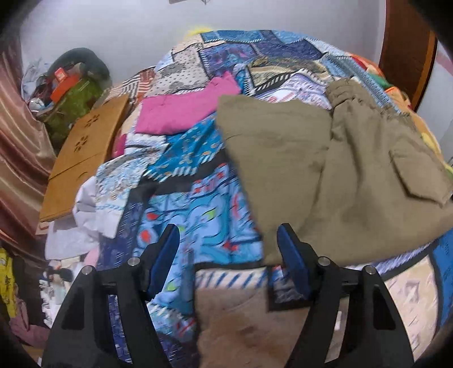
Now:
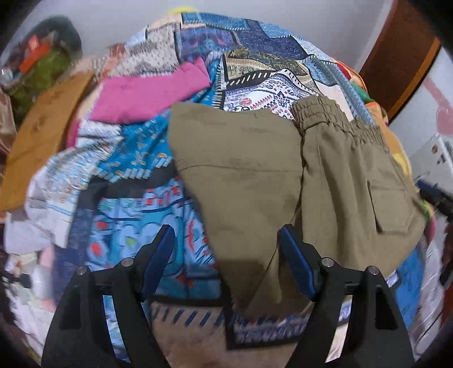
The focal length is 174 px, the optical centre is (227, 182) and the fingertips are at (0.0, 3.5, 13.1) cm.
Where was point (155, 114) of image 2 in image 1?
[195, 123]
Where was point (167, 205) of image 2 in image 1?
[214, 189]
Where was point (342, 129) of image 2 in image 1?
[366, 104]
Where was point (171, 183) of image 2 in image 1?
[217, 170]
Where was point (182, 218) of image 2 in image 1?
[228, 194]
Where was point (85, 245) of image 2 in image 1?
[134, 234]
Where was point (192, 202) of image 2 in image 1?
[237, 179]
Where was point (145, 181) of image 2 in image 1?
[192, 176]
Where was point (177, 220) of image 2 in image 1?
[223, 196]
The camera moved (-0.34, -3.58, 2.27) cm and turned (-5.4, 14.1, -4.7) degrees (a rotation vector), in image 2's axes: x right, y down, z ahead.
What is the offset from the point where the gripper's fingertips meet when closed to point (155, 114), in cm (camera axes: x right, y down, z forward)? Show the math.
Match in image 1: (195, 123)
Lens distortion: too large to triangulate
Depth: about 26.4 cm
Right of the camera: about -12.3 cm
Down from the camera: about -11.6 cm
Offset = (right, down, depth) - fingertips = (-12.3, -11.6, 26.4) - (0.0, 3.5, 13.1) = (-12.3, -15.1, 13.3) cm
Is that point where the fingertips would close? no
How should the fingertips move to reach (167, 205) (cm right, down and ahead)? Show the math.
Match in image 1: (214, 189)
Lens distortion: small
With the camera's turn undone = (214, 189) rotated by (5.4, -14.1, 4.7) degrees = (169, 169)
Shift in y = 169 - 205 = -36 px
Pixels from centre = 169 - 182 = -13 px
Depth = (focal length * move down - pixels from centre * move ahead) / shift = (174 * (-3.58) - (-13) * 2.27) / (-36) = (-622.92 - (-29.51)) / (-36) = -593.41 / (-36) = 16.5 cm
Right of the camera: about -5.9 cm
Down from the camera: about 2.3 cm
Offset = (right, down, depth) - fingertips = (-5.9, 2.3, 16.5) - (0.0, 3.5, 13.1) = (-5.9, -1.2, 3.4) cm
Is that point where the fingertips would close? no
